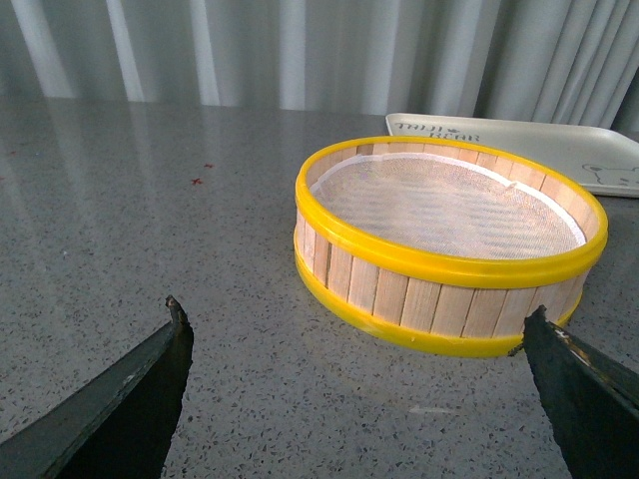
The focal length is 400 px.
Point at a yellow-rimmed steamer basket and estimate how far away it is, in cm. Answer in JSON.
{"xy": [449, 263], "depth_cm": 20.6}
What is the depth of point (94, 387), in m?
0.071
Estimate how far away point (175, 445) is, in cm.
18.2
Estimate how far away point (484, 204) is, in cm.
35.3
